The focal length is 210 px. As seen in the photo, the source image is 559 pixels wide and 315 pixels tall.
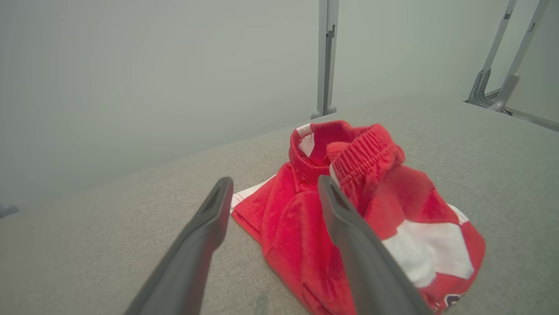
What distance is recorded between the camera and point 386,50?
0.753 m

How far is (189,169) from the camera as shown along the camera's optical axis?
1.052 feet

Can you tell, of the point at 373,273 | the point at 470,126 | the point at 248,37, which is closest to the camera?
the point at 373,273

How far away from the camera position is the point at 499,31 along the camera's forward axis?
94.0cm

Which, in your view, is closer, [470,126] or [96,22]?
[470,126]

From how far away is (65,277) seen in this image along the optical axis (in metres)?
0.188

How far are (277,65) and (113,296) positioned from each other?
60.7cm

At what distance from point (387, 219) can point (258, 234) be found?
0.409 ft

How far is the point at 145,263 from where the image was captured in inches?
7.66

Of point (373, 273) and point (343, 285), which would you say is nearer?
point (373, 273)

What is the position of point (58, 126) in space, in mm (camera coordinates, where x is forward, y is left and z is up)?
(459, 493, 93)

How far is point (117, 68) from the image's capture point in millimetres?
456

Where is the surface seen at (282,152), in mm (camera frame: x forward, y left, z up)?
(331, -6, 23)

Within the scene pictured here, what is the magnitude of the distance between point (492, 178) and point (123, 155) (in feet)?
2.408

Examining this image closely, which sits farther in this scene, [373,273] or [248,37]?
[248,37]

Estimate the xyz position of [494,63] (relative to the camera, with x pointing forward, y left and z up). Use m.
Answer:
(1.035, -1.104, 0.536)

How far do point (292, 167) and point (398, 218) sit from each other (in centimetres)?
13.3

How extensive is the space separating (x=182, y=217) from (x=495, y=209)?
0.335m

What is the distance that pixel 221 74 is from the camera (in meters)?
0.557

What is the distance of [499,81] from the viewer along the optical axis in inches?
44.59

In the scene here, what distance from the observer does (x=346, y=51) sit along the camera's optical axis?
2.267 ft

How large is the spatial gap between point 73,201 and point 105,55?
12.98 inches

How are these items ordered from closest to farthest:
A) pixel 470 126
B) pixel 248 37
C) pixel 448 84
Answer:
pixel 470 126 → pixel 248 37 → pixel 448 84
